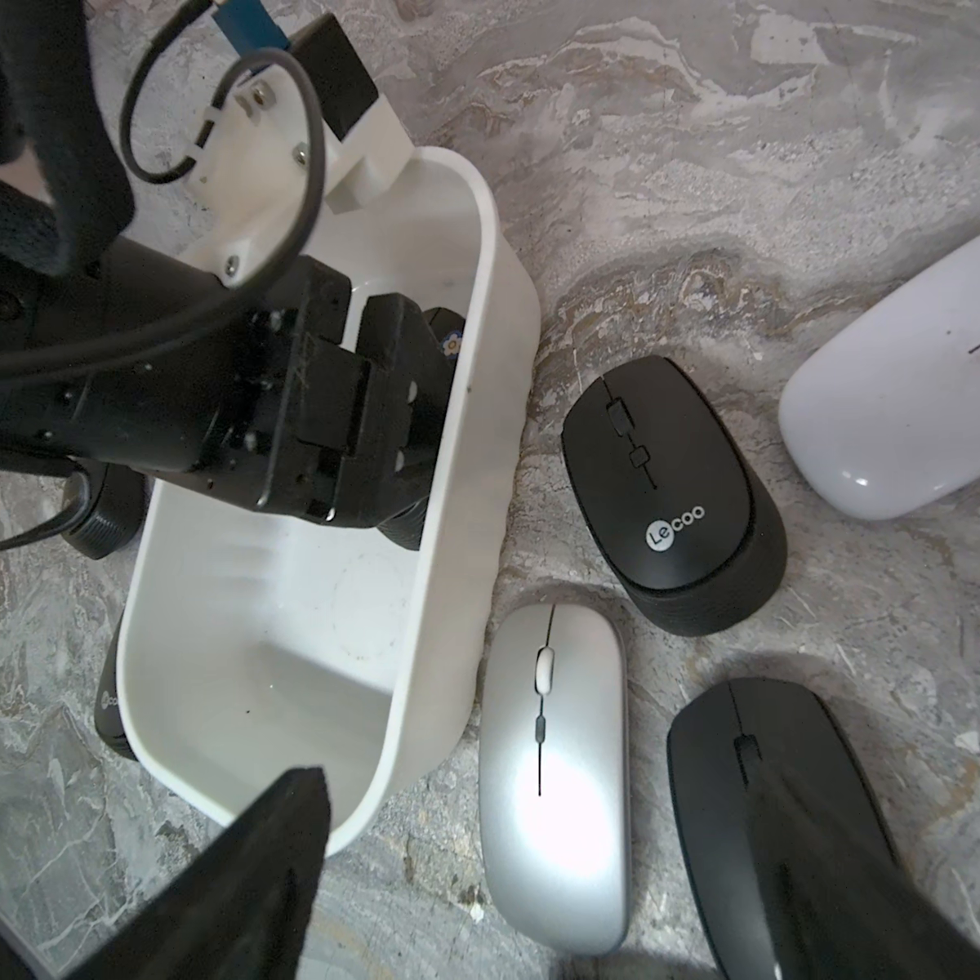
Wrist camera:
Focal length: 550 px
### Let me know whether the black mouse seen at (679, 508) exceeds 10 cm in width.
Nope

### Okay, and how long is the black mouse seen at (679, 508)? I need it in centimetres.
9.8 cm

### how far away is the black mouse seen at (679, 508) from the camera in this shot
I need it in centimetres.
18.0 cm

